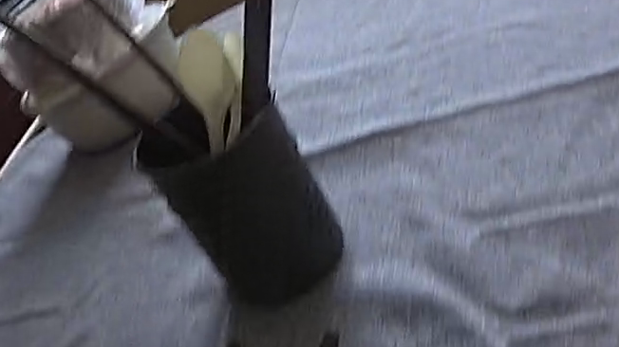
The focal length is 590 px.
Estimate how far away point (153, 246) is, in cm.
41.6
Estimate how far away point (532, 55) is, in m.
0.372
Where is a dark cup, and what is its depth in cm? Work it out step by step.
Position in the image: (251, 203)
Opposite edges: (190, 233), (308, 169)
Apparent size = sqrt((308 - 190)**2 + (233 - 169)**2) = 134 px
Physical size ~ 6.7 cm
Depth = focal length * physical size / apparent size = 590 * 6.7 / 134 = 29.5 cm
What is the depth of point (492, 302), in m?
0.254
